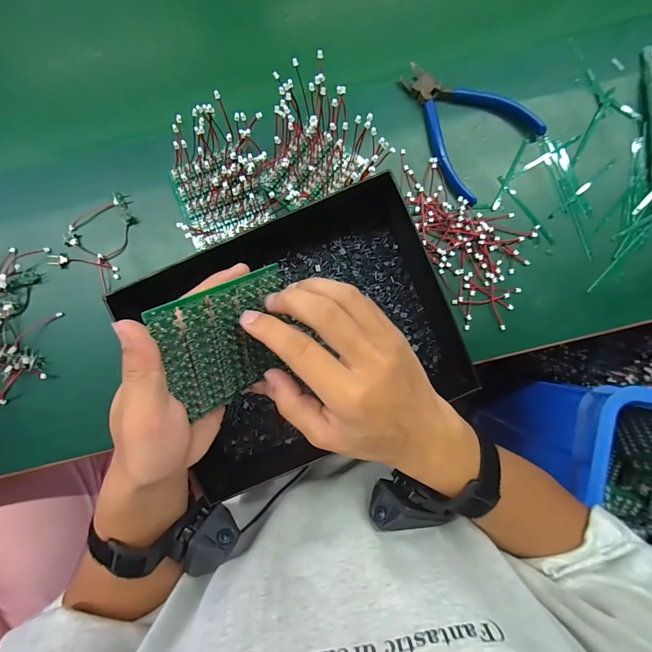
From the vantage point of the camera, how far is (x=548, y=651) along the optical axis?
0.18m

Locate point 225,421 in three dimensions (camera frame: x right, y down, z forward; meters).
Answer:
(-0.094, 0.089, 0.324)

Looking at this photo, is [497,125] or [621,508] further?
[621,508]

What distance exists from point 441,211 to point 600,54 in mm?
237

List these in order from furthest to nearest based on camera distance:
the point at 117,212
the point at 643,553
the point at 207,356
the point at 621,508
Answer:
the point at 621,508
the point at 117,212
the point at 643,553
the point at 207,356

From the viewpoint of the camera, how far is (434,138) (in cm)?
34.7

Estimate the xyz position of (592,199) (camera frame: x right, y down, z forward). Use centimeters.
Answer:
(27.3, -12.9, 35.4)

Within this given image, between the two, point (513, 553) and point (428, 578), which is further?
point (513, 553)

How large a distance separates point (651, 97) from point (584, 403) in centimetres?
33.9

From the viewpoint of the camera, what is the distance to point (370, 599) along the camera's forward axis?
20.4 centimetres

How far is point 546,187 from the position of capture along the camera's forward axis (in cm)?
35.4

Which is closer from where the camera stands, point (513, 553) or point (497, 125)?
point (513, 553)

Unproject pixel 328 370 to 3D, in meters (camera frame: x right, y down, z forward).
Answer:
(0.001, 0.024, 0.187)

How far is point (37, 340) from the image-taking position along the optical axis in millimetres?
347

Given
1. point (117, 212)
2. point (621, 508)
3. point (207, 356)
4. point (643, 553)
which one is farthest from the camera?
point (621, 508)

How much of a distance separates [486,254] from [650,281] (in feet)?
0.56

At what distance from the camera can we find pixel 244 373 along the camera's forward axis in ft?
0.79

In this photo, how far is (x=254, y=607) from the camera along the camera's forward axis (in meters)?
0.20

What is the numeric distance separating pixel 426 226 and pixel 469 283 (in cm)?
7.2

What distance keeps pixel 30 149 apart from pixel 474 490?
1.39m

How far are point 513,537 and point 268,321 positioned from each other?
0.27 meters

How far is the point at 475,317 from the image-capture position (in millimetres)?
350

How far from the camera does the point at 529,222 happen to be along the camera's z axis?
353 millimetres
